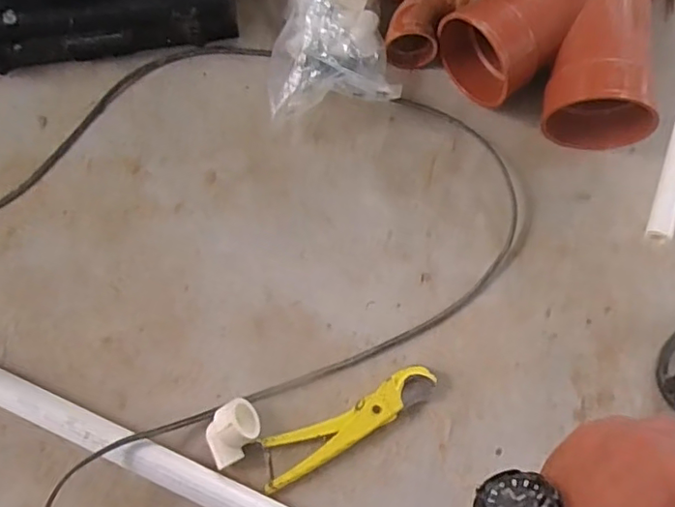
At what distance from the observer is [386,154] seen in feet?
2.263

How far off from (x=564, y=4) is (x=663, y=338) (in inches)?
15.09

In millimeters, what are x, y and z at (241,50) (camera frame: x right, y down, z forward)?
(-126, -266, 728)

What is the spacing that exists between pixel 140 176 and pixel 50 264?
5.69 inches

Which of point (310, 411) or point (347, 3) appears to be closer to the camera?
point (310, 411)

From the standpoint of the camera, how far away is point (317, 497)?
0.584 meters

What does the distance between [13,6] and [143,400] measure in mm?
476

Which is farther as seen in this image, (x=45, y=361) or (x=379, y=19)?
(x=379, y=19)

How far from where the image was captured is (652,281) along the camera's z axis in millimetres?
653

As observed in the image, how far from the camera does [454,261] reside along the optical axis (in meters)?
0.652

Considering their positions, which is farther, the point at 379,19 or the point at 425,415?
the point at 379,19

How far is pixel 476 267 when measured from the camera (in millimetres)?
649

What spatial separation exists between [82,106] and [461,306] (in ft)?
1.729

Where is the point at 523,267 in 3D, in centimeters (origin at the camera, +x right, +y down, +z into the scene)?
(21.0, 1.5, 64.8)

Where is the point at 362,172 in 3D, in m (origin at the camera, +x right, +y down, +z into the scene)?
(0.030, -0.098, 0.683)

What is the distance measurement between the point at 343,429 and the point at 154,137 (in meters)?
0.415

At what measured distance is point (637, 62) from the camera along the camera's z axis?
615mm

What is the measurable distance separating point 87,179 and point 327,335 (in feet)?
1.134

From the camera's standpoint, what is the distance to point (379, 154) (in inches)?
27.19

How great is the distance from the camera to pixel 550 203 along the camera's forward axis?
67.4cm

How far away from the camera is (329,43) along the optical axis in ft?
2.221
